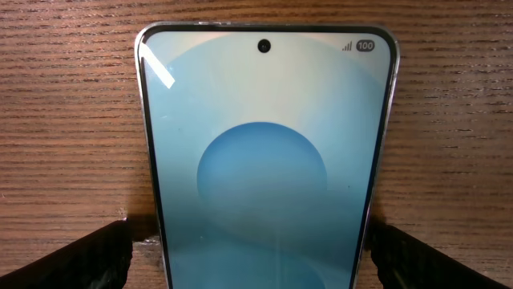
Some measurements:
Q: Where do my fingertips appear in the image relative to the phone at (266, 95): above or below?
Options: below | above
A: below
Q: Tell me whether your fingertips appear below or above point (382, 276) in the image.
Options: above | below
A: above
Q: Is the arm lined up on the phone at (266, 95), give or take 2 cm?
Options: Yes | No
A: No
